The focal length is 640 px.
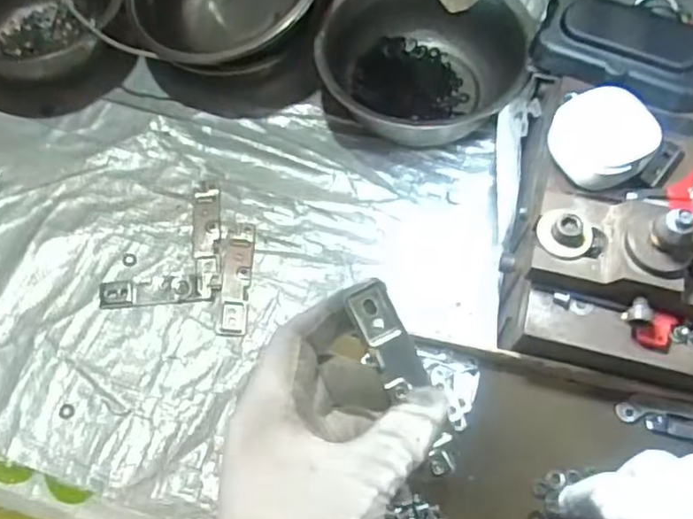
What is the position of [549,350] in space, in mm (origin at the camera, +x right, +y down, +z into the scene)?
(111, 50, 350)

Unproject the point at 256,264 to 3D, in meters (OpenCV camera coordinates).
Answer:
(-0.067, 0.004, 0.476)

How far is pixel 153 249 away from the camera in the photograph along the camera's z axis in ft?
1.579

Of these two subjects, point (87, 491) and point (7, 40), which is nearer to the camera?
point (87, 491)

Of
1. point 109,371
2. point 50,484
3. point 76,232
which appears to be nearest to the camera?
point 50,484

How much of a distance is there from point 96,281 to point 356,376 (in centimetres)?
26.6

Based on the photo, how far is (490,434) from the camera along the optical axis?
355 millimetres

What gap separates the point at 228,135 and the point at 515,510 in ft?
1.147

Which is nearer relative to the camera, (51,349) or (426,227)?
(51,349)

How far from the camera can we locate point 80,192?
0.500 meters

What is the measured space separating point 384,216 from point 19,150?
0.301 m

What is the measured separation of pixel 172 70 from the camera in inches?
21.44

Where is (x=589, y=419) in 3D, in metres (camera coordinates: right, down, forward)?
(0.138, 0.091, 0.359)

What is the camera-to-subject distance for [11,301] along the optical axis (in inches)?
18.02

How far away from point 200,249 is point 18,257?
13.5cm

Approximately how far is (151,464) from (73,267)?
0.160 metres

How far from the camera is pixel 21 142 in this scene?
20.65 inches

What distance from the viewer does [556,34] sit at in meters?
0.411

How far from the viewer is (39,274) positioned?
0.467m

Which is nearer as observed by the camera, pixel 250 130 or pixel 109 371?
pixel 109 371

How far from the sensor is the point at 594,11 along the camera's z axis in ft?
1.343

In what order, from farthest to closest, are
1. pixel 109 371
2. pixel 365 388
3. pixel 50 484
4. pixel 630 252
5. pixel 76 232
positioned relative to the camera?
pixel 76 232 > pixel 109 371 > pixel 50 484 > pixel 630 252 > pixel 365 388

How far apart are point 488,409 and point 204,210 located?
0.261 m
